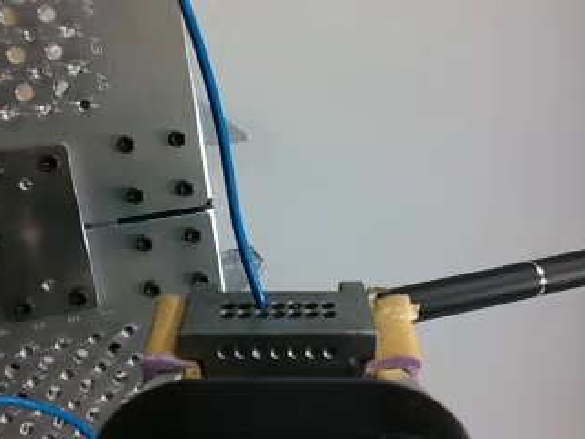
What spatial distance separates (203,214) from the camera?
342 millimetres

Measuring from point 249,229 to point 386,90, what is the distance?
0.14 metres

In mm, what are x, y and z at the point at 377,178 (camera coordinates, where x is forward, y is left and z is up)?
(403, -62, 30)

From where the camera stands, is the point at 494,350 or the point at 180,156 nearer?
the point at 180,156

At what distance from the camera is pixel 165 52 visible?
1.053ft

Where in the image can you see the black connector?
(276, 330)

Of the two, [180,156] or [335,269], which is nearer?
[180,156]

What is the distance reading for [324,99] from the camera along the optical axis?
0.38 meters

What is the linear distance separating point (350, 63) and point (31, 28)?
0.650 ft

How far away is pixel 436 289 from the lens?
43.1 cm

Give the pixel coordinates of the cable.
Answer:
(227, 158)

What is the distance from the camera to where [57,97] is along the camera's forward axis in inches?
12.22

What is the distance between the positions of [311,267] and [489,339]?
16.3cm

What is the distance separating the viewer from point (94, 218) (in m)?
0.33

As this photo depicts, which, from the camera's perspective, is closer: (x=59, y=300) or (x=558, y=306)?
(x=59, y=300)

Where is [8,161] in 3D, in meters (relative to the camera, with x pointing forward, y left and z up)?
(0.306, 0.159, 0.032)

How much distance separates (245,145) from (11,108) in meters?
0.14

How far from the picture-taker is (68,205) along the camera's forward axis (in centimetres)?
31.7

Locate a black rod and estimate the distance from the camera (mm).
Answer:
(529,275), 447 mm

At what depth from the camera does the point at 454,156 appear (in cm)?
41.5
